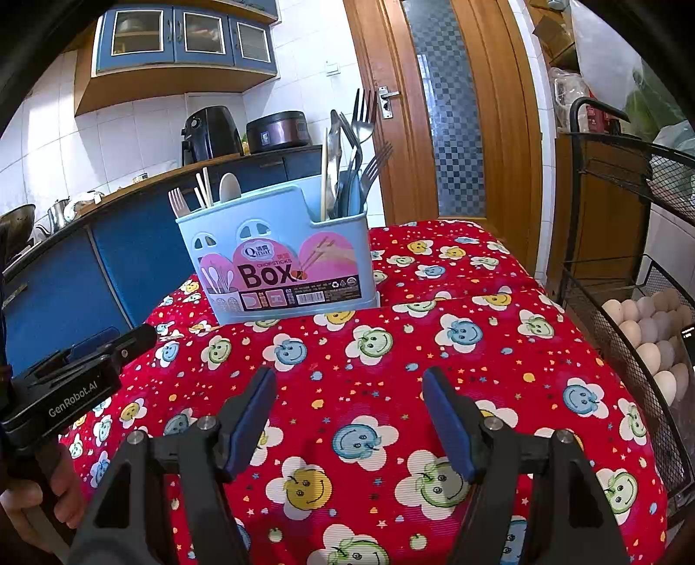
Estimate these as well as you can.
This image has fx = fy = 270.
Q: For this image, determine the depth of the spot at pixel (241, 283). Round it.
A: Approx. 0.25 metres
Q: Guess how far the spot at pixel (196, 368) is from the lens. Round it.
A: Approx. 0.23 metres
Q: Given 0.6 metres, is the spot at pixel (248, 108) nearer the camera than that?
A: No
